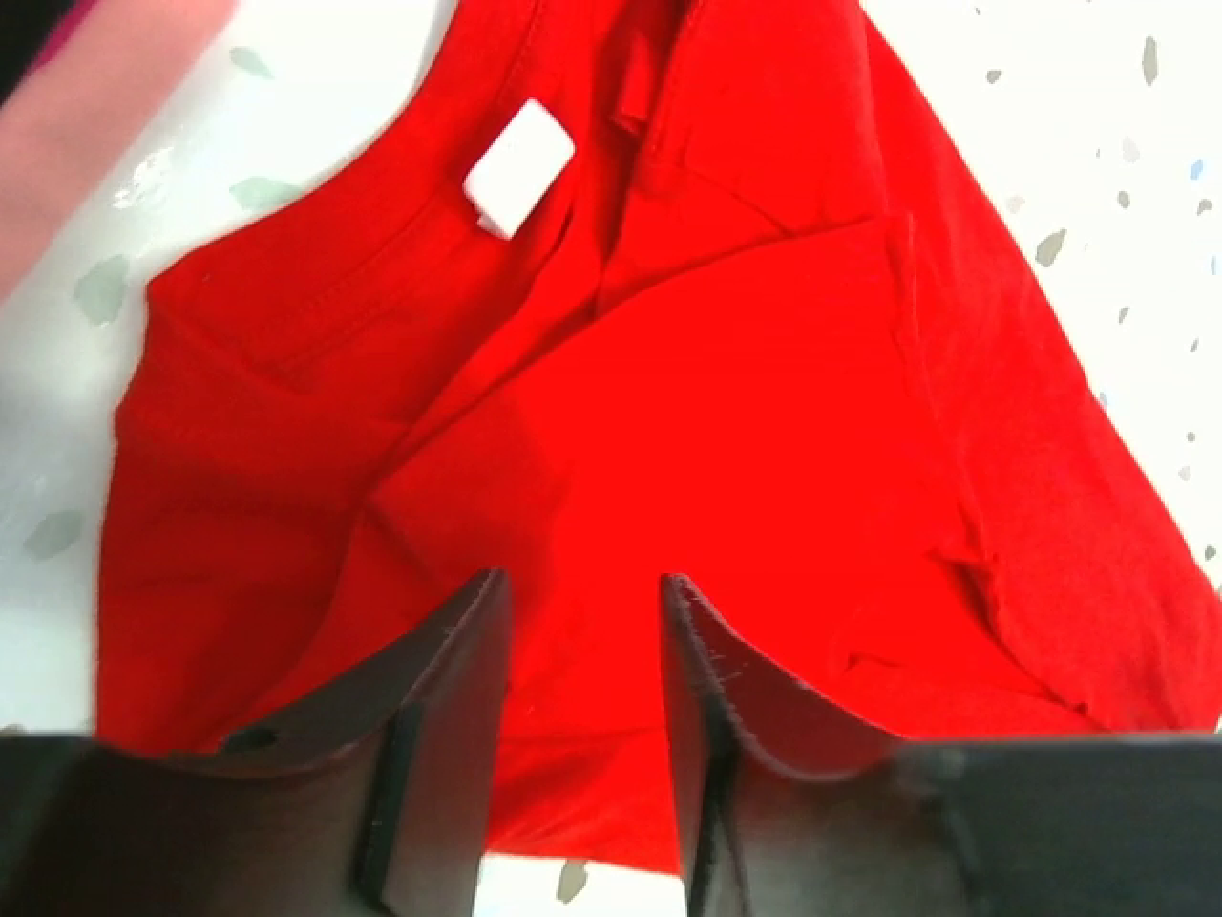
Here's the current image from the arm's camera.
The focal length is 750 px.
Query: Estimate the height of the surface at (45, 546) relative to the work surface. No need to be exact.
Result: ~0 inches
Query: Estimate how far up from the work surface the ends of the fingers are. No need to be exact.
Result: ~2 inches
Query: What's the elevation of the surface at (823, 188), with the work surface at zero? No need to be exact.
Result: ~1 inch
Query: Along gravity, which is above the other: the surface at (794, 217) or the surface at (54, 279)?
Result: The surface at (794, 217)
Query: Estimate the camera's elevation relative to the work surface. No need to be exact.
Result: ~7 inches
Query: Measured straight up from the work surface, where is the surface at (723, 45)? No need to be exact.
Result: ~1 inch
